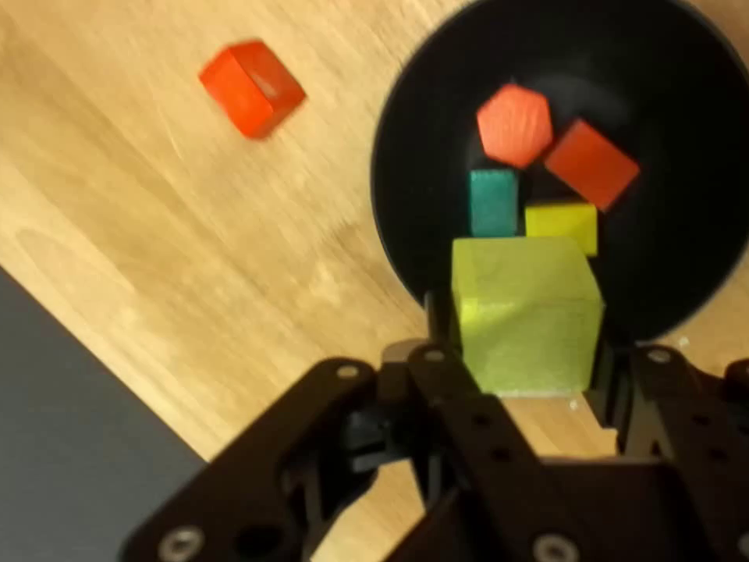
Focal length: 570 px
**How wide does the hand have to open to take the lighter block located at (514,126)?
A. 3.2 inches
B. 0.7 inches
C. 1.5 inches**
C. 1.5 inches

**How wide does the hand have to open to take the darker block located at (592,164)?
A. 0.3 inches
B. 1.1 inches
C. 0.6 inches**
B. 1.1 inches

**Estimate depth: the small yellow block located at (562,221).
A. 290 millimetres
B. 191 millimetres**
A. 290 millimetres

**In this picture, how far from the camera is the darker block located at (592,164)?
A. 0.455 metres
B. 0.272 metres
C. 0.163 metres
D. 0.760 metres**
B. 0.272 metres

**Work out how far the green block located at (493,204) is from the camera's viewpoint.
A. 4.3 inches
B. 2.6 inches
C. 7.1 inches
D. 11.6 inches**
D. 11.6 inches

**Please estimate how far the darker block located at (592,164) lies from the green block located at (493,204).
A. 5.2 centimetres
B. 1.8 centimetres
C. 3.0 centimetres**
A. 5.2 centimetres

